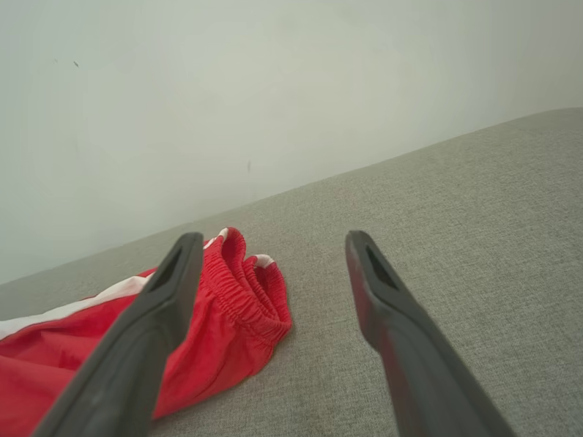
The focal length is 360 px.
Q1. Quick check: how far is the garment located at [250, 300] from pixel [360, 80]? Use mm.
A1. Somewhere around 397 millimeters.

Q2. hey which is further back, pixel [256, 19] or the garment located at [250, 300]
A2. That's pixel [256, 19].

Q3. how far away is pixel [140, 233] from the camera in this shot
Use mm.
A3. Approximately 631 millimeters.

